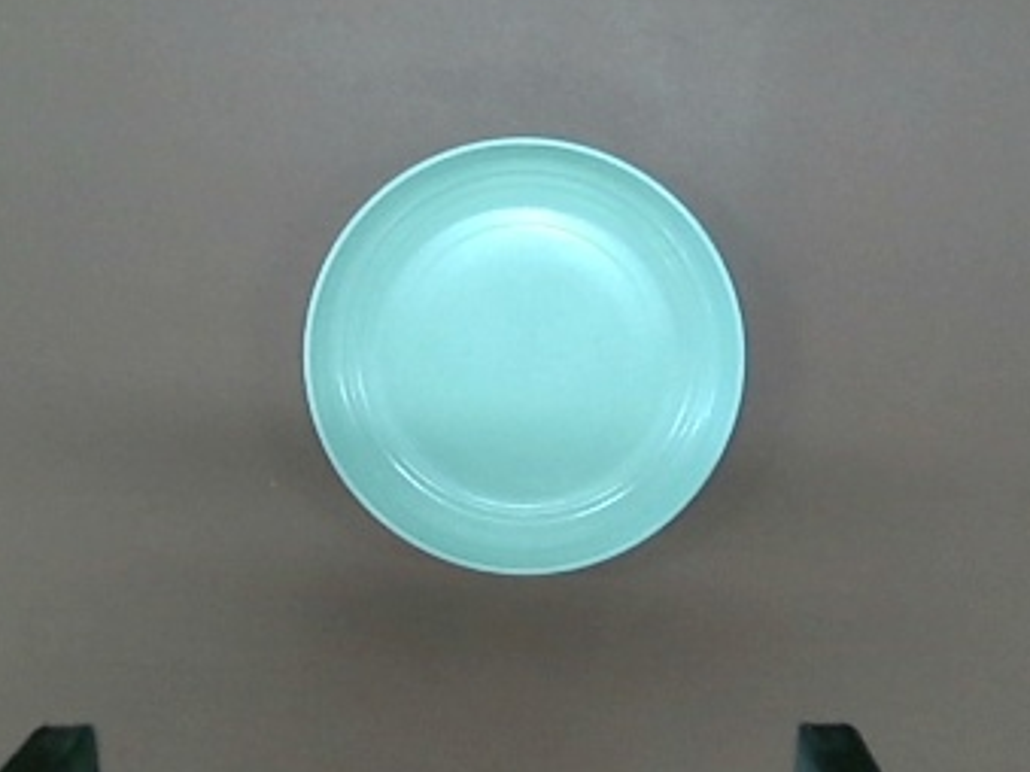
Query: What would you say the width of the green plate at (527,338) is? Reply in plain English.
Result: Looks like 19.7cm.
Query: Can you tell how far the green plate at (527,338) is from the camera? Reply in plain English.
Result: Approximately 54.7cm.
